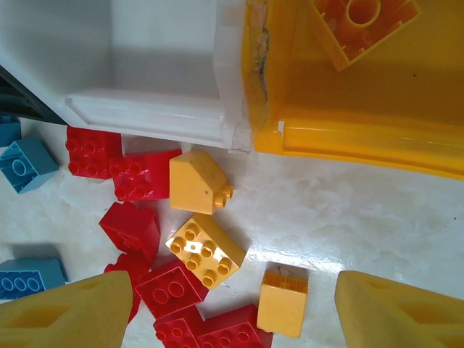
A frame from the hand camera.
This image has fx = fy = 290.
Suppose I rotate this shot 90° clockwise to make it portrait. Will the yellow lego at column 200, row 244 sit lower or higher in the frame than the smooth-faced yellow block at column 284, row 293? Higher
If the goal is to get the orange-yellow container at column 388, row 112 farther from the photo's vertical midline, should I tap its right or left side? Left
